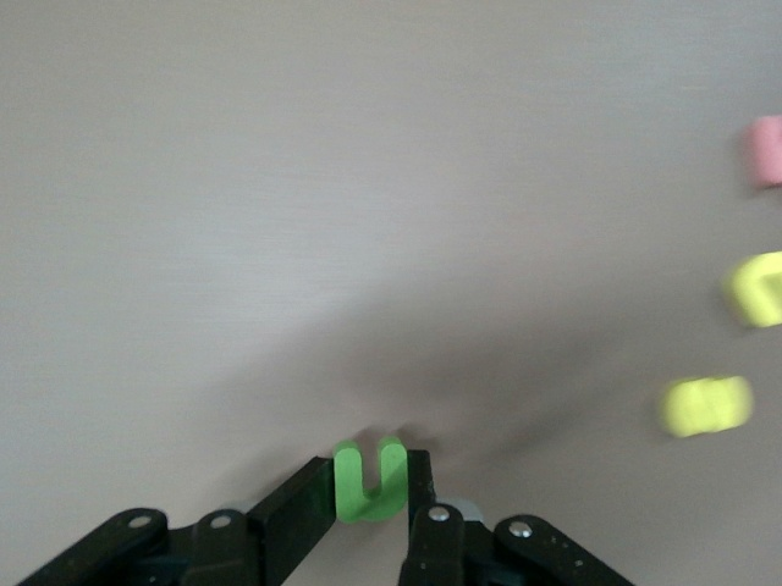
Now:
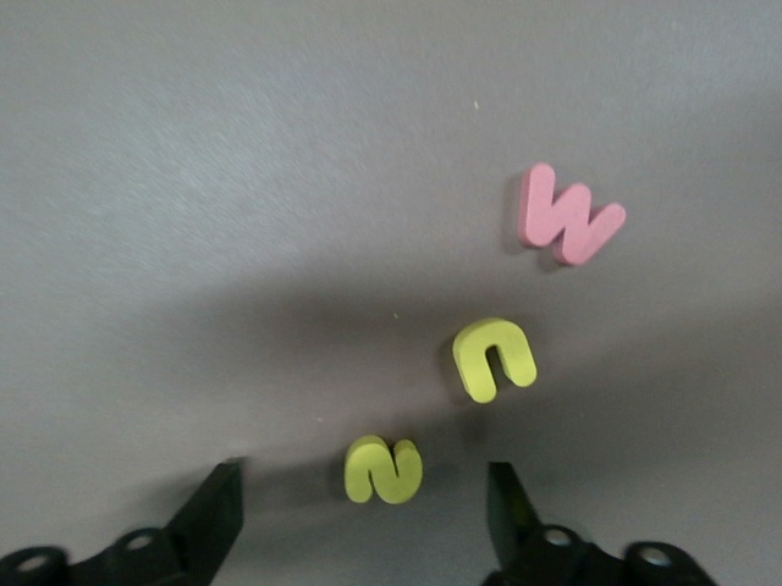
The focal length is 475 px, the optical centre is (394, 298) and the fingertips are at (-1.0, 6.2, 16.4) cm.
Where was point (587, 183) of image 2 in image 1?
out of view
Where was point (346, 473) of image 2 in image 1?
[672, 414]
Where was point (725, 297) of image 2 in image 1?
out of view
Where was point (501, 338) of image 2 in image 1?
[771, 268]
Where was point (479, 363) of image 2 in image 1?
[757, 294]
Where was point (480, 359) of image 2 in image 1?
[757, 291]
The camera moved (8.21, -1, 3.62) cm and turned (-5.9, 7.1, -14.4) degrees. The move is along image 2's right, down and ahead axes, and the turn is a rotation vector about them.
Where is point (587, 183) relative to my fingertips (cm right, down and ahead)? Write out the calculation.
In image 1: out of view, so can't triangulate
Depth ≈ 15.7 cm
Right of the camera = (x − centre x) × depth / focal length = (587 − 394) × 15.7 / 475 = 6.4 cm
Down from the camera = (y − centre y) × depth / focal length = (183 − 298) × 15.7 / 475 = -3.8 cm
Offset = (right, down, depth) − fingertips = (6.4, -3.8, 15.7) − (-1.0, 6.2, 16.4) = (7.4, -10.0, -0.7) cm
Between the fingers? no
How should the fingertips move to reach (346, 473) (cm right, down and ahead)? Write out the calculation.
In image 1: (672, 414)
Lens distortion: small
With the camera's turn undone = (672, 414) rotated by (5.9, -7.1, 14.4) degrees = (565, 411)
Disparity in x = 565 − 346 = 219 px
Pixels from centre = 565 − 394 = 171 px
Depth = (focal length × move right − pixels from centre × move ahead) / disparity = (475 × 8.21 − 171 × 3.62) / 219 = (3899.75 − 619.02) / 219 = 3280.73 / 219 = 15.0 cm
Right of the camera = (x − centre x) × depth / focal length = (346 − 394) × 15.0 / 475 = -1.5 cm
Down from the camera = (y − centre y) × depth / focal length = (473 − 298) × 15.0 / 475 = 5.5 cm
Offset = (right, down, depth) − fingertips = (-1.5, 5.5, 15.0) − (-1.0, 6.2, 16.4) = (-0.5, -0.7, -1.4) cm
Between the fingers? yes
